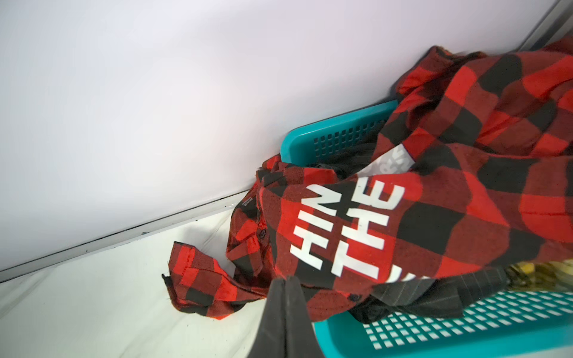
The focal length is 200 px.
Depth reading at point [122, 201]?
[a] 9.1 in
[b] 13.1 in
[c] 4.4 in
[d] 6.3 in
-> b
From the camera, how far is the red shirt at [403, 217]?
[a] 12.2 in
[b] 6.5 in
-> b
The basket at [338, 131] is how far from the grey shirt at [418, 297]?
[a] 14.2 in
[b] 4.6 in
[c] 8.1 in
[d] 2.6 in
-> c
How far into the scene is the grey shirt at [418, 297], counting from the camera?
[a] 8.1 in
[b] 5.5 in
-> a
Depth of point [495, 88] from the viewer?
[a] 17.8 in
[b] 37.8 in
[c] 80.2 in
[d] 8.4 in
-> d
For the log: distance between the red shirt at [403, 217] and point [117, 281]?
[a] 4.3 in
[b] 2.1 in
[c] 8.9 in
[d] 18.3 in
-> d
